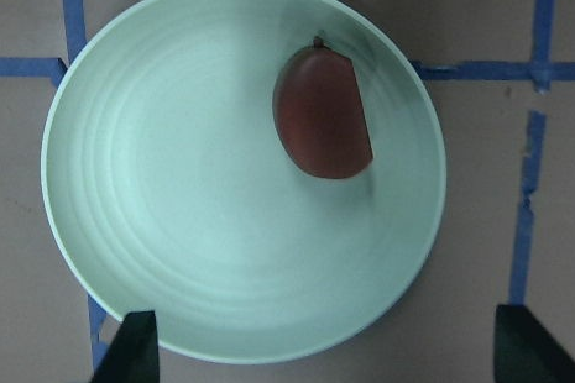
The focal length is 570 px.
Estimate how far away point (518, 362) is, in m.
0.133
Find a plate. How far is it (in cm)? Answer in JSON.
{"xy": [182, 210], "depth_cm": 30.9}
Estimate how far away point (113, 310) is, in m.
0.298
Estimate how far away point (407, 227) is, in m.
0.300
